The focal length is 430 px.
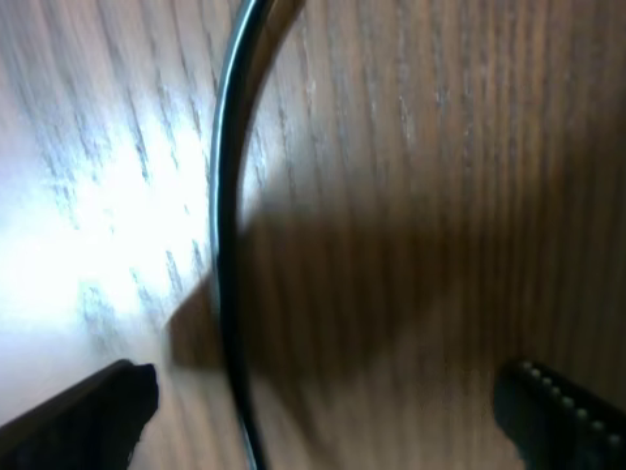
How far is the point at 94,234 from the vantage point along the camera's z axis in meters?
0.095

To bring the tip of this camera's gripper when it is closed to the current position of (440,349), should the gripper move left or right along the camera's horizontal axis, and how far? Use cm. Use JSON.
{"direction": "right", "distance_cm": 2.5}

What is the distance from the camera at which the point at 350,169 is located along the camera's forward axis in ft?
0.272

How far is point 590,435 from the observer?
68 millimetres

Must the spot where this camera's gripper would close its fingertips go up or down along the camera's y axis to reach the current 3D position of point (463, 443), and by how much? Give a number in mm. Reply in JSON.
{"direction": "down", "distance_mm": 17}

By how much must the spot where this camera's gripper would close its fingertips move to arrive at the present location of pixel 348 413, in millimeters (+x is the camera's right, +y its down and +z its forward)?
(6, 9, 7)

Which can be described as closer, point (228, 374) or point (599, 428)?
point (599, 428)

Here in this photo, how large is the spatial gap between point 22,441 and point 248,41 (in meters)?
0.073

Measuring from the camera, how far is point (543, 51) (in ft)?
0.234

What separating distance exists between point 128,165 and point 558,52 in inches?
3.32

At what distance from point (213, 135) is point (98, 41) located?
2.7 cm

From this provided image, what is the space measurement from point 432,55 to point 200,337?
78 mm

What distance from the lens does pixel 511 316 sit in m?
0.088

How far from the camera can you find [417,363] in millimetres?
95

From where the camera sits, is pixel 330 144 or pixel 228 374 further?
pixel 228 374

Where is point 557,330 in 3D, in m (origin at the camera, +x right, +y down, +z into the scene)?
(0.052, 0.021, 0.088)

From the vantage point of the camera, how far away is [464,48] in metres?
0.074

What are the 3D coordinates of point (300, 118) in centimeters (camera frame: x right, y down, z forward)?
(-0.2, -2.2, 8.1)

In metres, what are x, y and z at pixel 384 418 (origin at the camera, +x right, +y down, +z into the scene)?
(0.017, 0.045, 0.102)

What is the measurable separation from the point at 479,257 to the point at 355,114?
3.8 cm

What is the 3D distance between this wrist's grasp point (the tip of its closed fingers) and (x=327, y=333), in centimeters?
1.2

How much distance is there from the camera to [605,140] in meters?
0.074

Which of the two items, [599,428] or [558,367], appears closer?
[599,428]

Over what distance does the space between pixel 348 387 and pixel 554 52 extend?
8.1 centimetres

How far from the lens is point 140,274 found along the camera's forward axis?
3.83 inches
